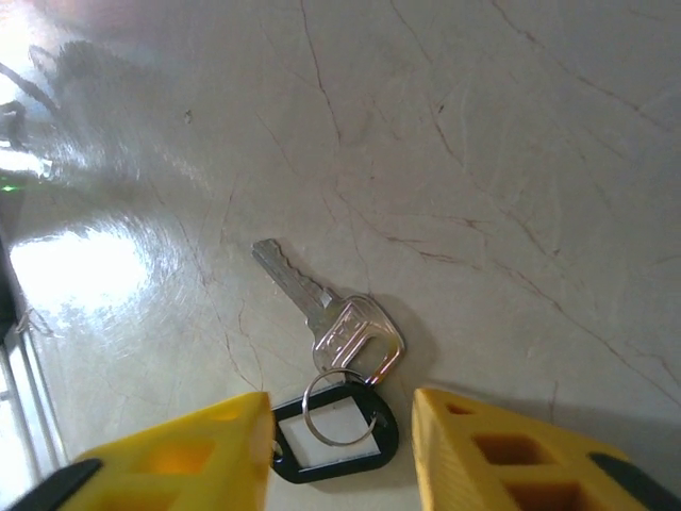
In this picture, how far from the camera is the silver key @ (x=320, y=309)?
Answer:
4.3 inches
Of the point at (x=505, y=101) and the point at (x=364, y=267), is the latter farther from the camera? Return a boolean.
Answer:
True
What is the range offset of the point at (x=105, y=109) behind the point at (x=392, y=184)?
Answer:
2.9 inches
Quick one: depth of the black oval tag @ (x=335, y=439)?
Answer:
4.3 inches
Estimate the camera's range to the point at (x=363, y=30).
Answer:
3.8 inches
